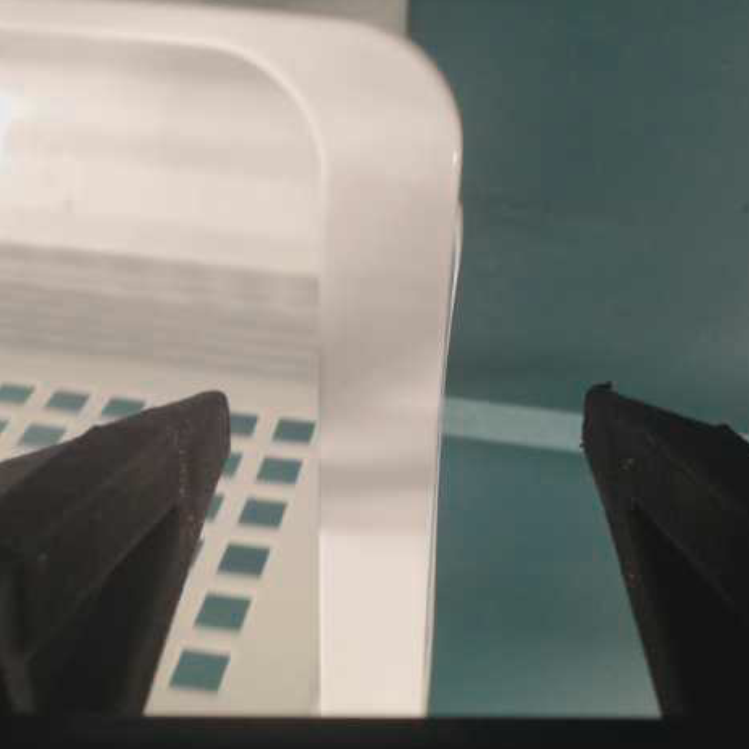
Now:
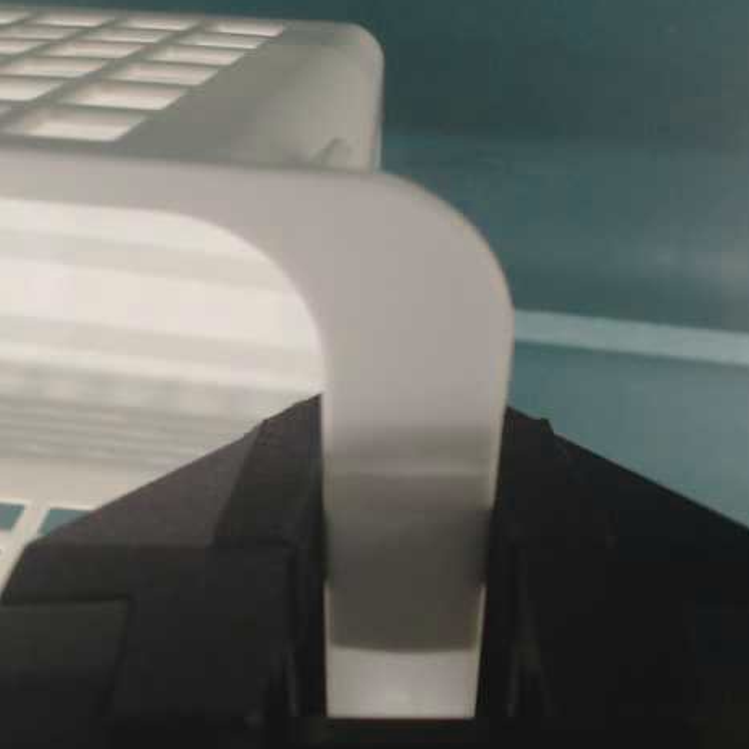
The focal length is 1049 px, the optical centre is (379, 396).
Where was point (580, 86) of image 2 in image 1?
[679, 111]
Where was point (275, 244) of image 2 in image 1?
moved
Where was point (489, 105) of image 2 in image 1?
[544, 141]
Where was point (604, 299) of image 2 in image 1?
[715, 405]
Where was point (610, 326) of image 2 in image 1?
hidden
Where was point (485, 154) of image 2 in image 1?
[539, 208]
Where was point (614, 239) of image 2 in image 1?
[729, 325]
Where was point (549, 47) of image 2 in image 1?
[632, 55]
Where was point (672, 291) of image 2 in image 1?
out of view
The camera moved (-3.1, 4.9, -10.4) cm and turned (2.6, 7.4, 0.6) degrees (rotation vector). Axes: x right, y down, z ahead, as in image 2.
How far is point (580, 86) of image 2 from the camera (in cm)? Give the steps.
Match in image 1: (679, 111)
Lens distortion: small
Without the rotation = (679, 111) rotated by (-2.6, -7.4, -0.6) degrees = (532, 166)
Shift in y = 166 - 86 = 80 px
Pixels from centre = 166 - 396 = -230 px
Depth = (focal length · move down - pixels from centre · move ahead) / shift = (1049 · 4.9 - (-230) · (-10.4)) / 80 = (5140.1 - 2392) / 80 = 2748.1 / 80 = 34.4 cm
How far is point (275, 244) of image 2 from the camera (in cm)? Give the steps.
Match in image 1: it moved, so can't triangulate
Depth by eye ≈ 10.5 cm
